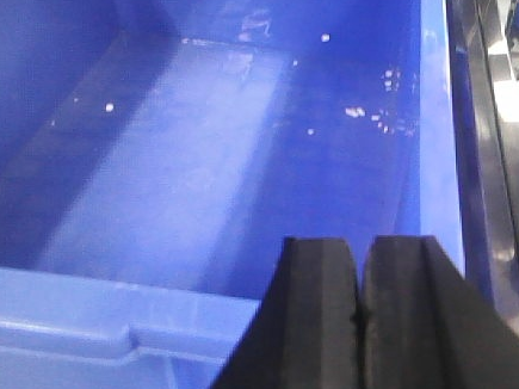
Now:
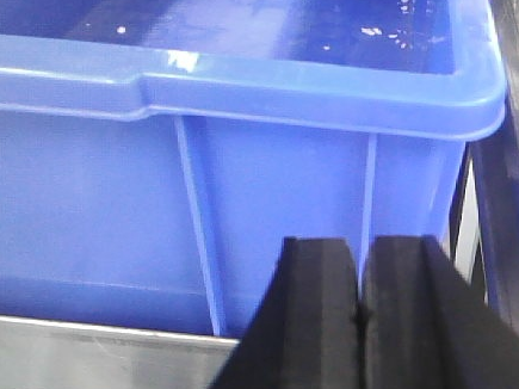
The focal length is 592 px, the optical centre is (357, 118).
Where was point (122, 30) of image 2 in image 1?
[110, 107]
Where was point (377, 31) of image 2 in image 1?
[360, 112]
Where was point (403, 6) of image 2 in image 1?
[387, 81]
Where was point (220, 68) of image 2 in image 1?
[204, 314]
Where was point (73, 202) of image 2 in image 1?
[63, 387]
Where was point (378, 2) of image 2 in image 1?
[363, 76]
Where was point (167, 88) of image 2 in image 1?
[155, 335]
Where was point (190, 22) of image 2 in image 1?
[178, 97]
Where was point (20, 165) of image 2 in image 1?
[15, 361]
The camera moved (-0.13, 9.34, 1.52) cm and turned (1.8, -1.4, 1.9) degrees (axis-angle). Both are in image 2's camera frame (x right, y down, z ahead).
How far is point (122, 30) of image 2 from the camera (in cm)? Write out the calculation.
Same point in image 1: (110, 107)
Lens distortion: small
Without the rotation = (110, 107) rotated by (-1.8, 1.4, -1.9) degrees = (127, 133)
Shift in y = 133 − 30 = 103 px
Pixels from centre = 133 − 118 = 15 px
Depth = (focal length × move down − pixels from centre × move ahead) / shift = (592 × 9.34 − 15 × 1.52) / 103 = (5529.28 − 22.8) / 103 = 5506.48 / 103 = 53.5 cm
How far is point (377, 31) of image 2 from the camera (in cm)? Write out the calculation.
Same point in image 1: (360, 112)
Lens distortion: small
Without the rotation = (360, 112) rotated by (-1.8, 1.4, -1.9) degrees = (375, 130)
Shift in y = 130 − 31 = 99 px
Pixels from centre = 130 − 118 = 12 px
Depth = (focal length × move down − pixels from centre × move ahead) / shift = (592 × 9.34 − 12 × 1.52) / 99 = (5529.28 − 18.24) / 99 = 5511.04 / 99 = 55.7 cm
